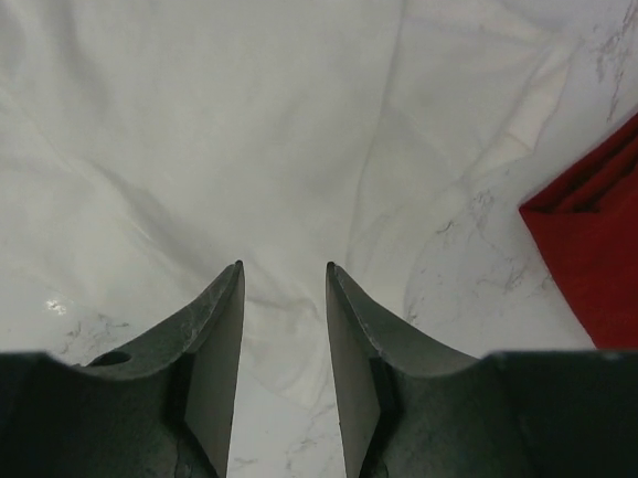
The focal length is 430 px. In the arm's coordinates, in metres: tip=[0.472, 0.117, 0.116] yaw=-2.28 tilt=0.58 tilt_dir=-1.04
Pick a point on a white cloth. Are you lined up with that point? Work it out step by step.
White cloth: at (162, 116)
Where the gripper would land: (247, 196)
Offset right in the image: about -0.041 m
Offset up in the image: about 0.045 m
Image right, in the arm's axes = (cos(yaw), sin(yaw)) = (cos(-2.28), sin(-2.28)) = (-0.651, -0.759)
Image up, in the arm's axes = (-sin(yaw), cos(yaw)) = (0.759, -0.651)
Move = offset right * image right + offset up * image up = -0.041 * (-0.651, -0.759) + 0.045 * (0.759, -0.651) = (0.061, 0.002) m
Target = tip + move = (0.472, 0.117) + (0.061, 0.002) = (0.533, 0.119) m
Length of the move = sqrt(0.061^2 + 0.002^2) = 0.061 m
Lined up (within 0.02 m)? 0.061 >= 0.02, so no
